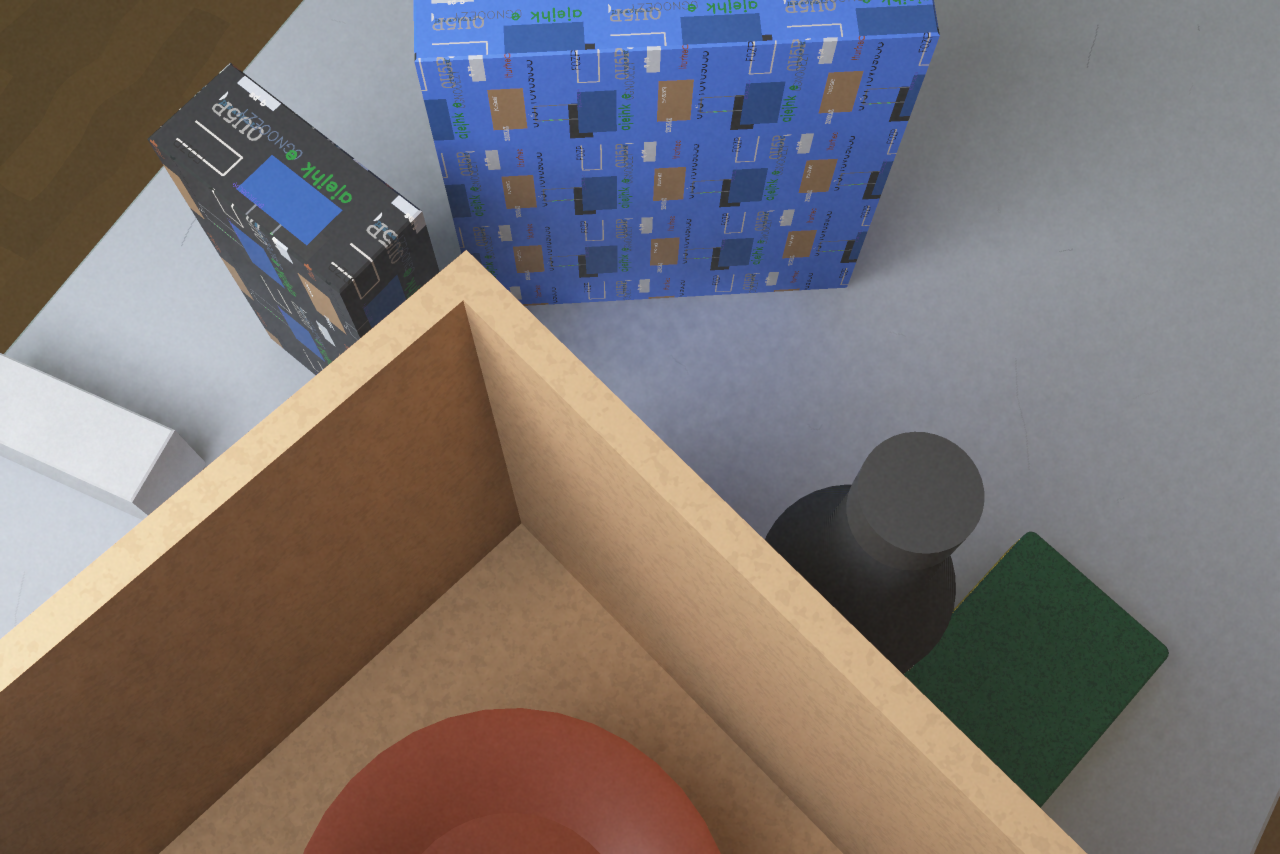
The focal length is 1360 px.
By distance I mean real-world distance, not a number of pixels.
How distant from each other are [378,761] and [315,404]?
0.142 metres

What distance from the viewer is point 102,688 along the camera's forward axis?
1.168 ft

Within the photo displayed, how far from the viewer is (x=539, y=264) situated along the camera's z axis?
55.0 cm

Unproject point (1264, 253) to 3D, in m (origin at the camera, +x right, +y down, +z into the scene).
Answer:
(0.276, -0.077, 0.601)

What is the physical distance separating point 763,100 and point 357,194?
13.5cm

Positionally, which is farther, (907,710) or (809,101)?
(809,101)

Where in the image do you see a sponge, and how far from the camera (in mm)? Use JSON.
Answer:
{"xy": [1037, 665], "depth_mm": 513}

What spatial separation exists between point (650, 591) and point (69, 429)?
0.243m

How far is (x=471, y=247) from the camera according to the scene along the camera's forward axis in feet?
1.745

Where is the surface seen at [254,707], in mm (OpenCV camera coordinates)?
(-132, 96, 465)

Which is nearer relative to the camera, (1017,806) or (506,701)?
(1017,806)

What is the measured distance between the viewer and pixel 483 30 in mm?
417

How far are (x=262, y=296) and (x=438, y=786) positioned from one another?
0.197 meters

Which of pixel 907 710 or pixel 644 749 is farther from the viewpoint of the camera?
pixel 644 749

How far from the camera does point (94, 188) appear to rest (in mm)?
1505

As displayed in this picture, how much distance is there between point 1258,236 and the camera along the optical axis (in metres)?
0.604

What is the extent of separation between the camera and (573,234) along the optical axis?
1.730ft

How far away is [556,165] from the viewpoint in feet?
1.566
